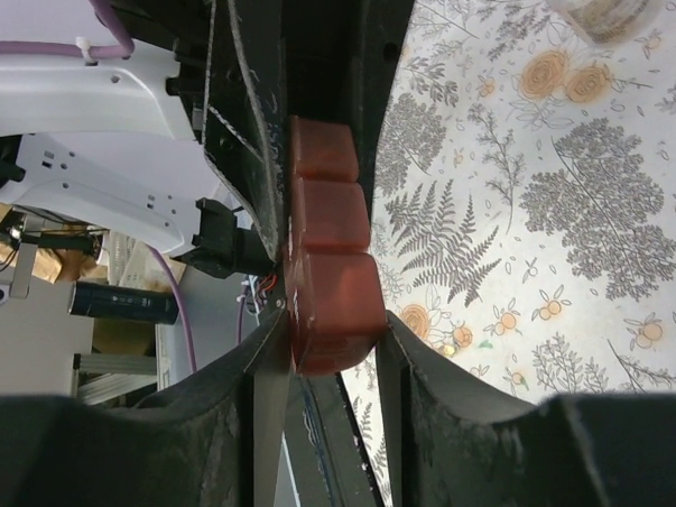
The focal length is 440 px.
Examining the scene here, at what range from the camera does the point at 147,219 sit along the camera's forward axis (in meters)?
0.474

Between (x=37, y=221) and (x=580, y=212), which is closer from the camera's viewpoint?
(x=580, y=212)

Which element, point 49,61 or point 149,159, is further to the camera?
point 149,159

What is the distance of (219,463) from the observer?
0.050 meters

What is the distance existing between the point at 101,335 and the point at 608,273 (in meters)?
2.584

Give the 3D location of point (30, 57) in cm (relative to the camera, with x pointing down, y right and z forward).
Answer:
(-12.9, -20.3, 28.9)

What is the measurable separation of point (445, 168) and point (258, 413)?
1.249 ft

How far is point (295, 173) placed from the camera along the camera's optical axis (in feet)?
0.479

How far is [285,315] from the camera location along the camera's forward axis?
13.5 cm

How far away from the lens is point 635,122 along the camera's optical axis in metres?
0.291

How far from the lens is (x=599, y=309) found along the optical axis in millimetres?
285

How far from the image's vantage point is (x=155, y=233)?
19.30 inches

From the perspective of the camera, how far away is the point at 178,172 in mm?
848

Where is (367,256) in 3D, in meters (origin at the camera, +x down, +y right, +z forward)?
(0.001, 0.009, 0.132)

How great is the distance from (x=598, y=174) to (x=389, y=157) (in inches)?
8.94

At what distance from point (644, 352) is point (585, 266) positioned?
6.5 centimetres

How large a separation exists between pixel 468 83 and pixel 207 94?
308 millimetres

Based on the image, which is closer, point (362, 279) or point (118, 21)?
point (362, 279)

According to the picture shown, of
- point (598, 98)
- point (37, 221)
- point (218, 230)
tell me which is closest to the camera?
point (598, 98)

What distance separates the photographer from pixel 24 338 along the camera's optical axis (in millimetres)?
2204

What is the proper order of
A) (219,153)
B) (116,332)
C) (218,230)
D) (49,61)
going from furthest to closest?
(116,332) → (218,230) → (49,61) → (219,153)

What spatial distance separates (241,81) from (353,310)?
0.114 m

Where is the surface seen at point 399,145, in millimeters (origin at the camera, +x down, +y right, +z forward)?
(-117, 66, 477)
